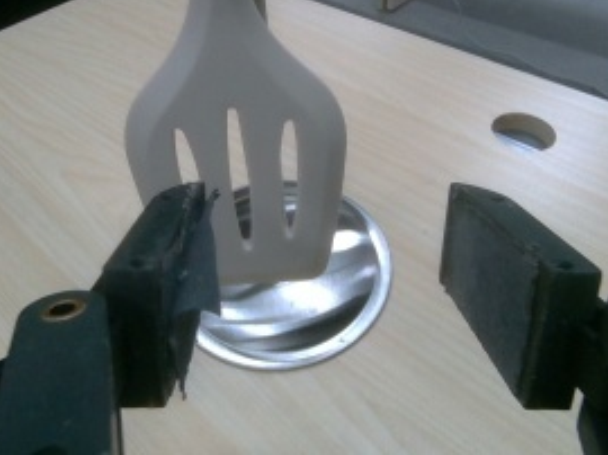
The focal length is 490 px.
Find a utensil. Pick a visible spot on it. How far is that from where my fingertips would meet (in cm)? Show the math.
Where the fingertips would meet: at (318, 222), depth ≈ 11.2 cm
Utensil: at (230, 70), depth ≈ 15.7 cm
Forward = object depth - fingertip depth = 15.7 - 11.2 = 4.5 cm
Right of the fingertips ≈ -2.5 cm
Down from the fingertips ≈ -4.5 cm
Straight-line distance = √(forward² + right² + down²) = √(4.5² + (-2.5)² + (-4.5)²) = 6.8 cm
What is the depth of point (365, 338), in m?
0.284
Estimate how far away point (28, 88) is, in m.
0.485
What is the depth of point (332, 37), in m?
0.520
